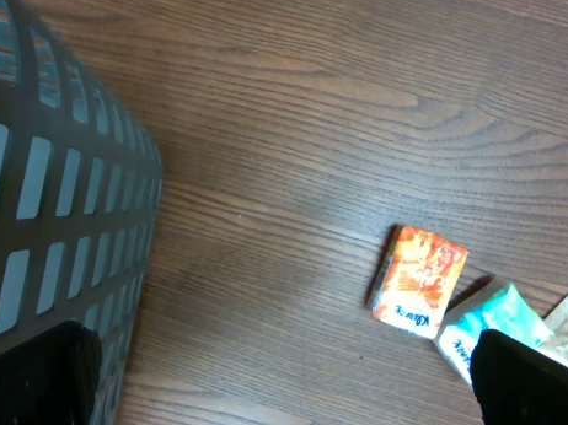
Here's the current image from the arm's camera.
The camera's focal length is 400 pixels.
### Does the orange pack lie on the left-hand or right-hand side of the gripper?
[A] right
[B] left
A

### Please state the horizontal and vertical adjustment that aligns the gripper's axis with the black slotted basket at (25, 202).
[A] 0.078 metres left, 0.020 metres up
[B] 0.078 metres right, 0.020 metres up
A

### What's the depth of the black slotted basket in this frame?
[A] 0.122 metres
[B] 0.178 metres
A

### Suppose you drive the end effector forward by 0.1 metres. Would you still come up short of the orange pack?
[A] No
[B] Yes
B

